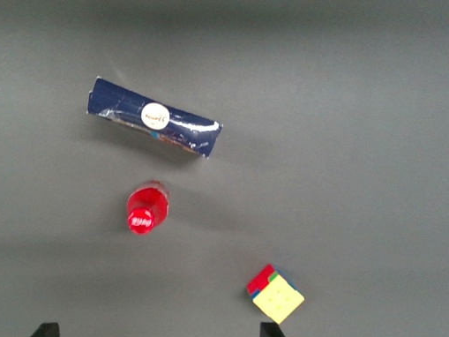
- From the camera's point of view, which is nearer: the colourful cube at column 276, row 297 or the bottle?
A) the bottle B) the colourful cube
- A)
- teleop here, will the colourful cube at column 276, row 297 fit between the pads at 4 in open?
A) No B) Yes
- B)
